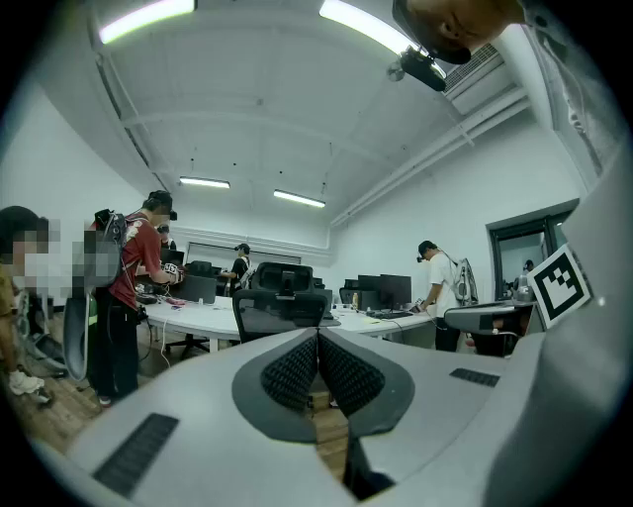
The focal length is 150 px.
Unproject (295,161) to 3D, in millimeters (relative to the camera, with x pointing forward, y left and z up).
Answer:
(2885, 459, 1984)

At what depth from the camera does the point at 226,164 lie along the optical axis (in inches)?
113.52

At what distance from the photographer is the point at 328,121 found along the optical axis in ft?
6.260

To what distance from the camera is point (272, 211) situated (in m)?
4.291

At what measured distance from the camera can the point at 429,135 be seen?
1.715 m

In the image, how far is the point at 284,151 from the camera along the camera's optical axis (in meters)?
2.594

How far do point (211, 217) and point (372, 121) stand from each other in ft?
14.693

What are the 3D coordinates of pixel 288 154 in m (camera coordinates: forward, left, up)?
(2.691, 0.578, 2.030)

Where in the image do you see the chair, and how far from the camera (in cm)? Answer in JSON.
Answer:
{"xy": [281, 301], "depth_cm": 72.8}

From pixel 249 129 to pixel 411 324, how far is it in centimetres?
363.5

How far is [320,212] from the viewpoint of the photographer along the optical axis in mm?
4748

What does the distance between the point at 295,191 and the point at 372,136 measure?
7.789 ft

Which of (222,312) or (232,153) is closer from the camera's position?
(222,312)

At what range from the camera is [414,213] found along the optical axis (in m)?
2.261

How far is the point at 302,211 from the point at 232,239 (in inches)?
87.71

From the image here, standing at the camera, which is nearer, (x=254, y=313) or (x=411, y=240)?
(x=254, y=313)

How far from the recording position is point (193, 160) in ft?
8.507

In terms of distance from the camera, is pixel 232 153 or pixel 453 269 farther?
pixel 232 153
